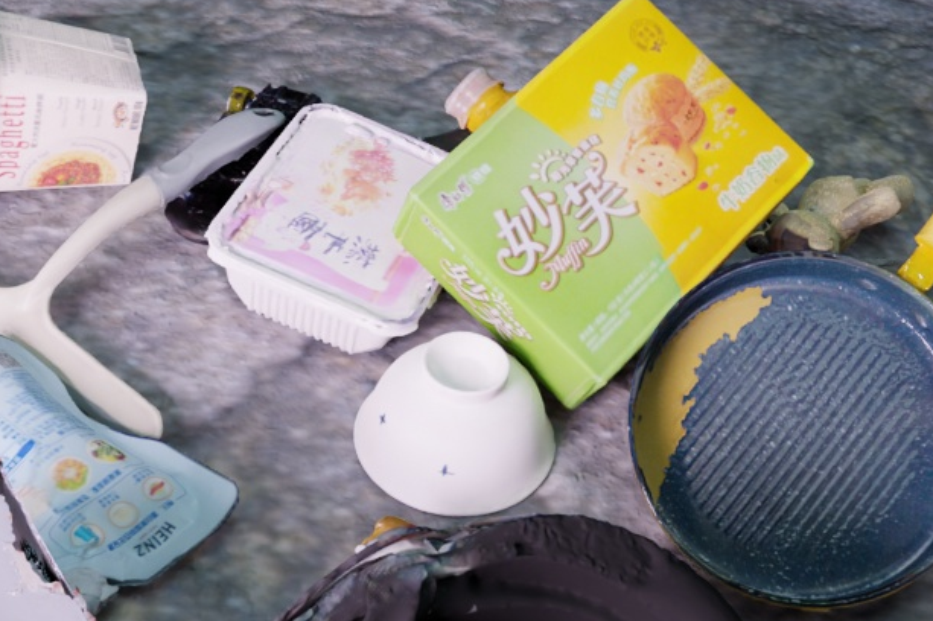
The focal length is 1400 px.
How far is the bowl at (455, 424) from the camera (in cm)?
79.8
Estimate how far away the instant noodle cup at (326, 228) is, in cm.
88.1
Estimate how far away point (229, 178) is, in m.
0.920
